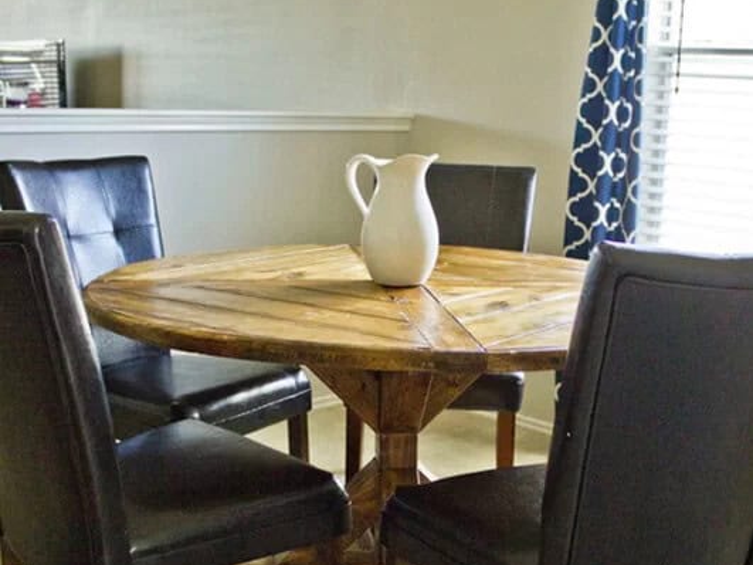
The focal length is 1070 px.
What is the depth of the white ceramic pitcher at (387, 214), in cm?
209.4
